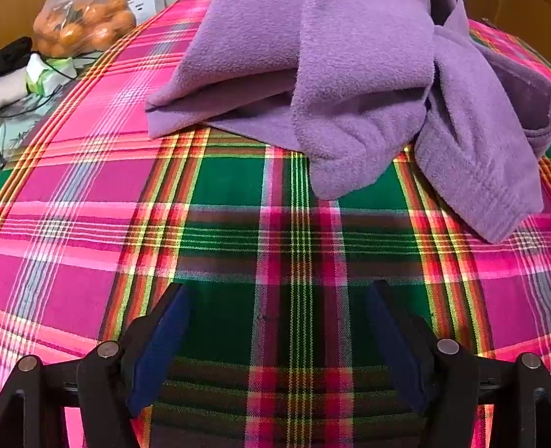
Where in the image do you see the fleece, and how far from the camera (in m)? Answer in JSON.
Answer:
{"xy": [362, 65], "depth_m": 0.105}

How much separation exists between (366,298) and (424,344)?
1.55 inches

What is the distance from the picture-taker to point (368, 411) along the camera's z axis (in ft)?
0.318

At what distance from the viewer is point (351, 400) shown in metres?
0.100

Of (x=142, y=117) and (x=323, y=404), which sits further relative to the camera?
(x=142, y=117)

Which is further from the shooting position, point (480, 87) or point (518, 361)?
point (480, 87)

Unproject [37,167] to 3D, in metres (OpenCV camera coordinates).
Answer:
(-0.187, -0.041, 0.182)

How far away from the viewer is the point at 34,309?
4.69 inches

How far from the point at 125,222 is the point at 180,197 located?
0.111ft

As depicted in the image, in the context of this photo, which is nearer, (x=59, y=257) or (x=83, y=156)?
(x=59, y=257)

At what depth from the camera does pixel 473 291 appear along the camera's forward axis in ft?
0.396

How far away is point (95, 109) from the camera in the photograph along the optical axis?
22.2 centimetres

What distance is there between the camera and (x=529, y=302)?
113 mm

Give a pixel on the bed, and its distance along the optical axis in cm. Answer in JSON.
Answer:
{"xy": [86, 263], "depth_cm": 13.6}

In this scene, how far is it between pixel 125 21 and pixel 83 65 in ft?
0.577

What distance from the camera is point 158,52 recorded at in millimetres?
284

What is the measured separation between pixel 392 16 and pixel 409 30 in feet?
0.034

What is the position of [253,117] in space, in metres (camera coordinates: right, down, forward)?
(-0.014, -0.067, 0.184)

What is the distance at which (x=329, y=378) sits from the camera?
10.6 centimetres
